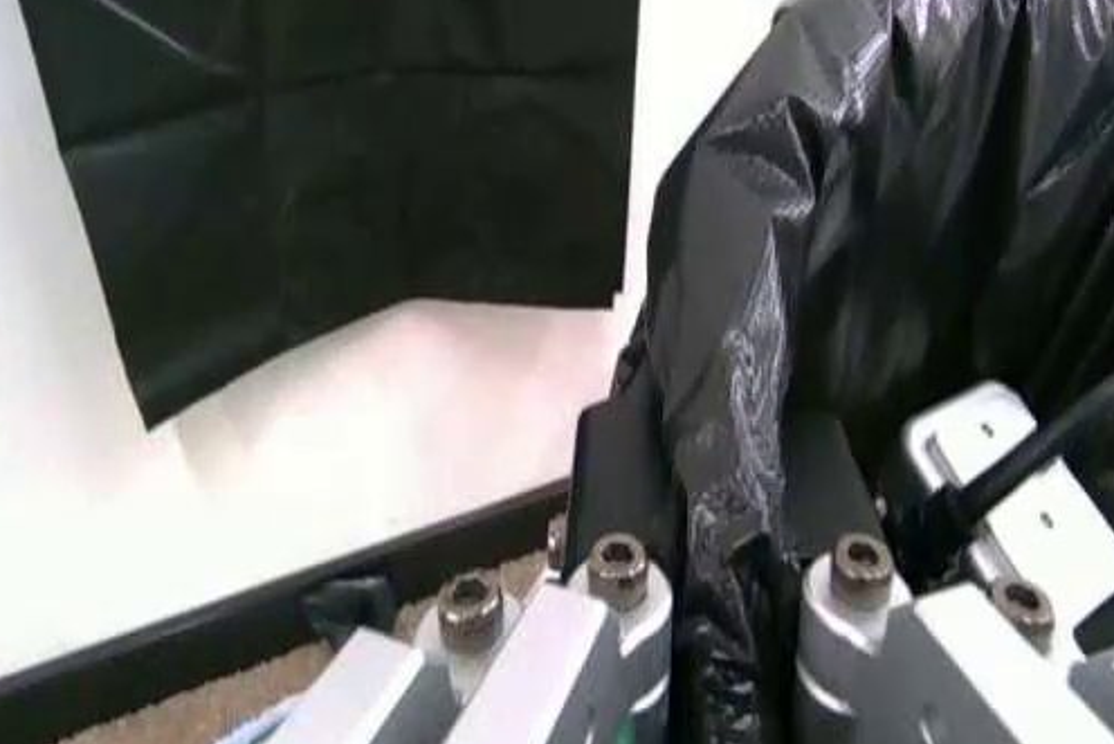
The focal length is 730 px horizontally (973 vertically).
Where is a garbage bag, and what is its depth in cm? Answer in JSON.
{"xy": [333, 68], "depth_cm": 37.4}
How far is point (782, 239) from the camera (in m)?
0.11
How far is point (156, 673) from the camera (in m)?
0.50
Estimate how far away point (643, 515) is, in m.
0.11
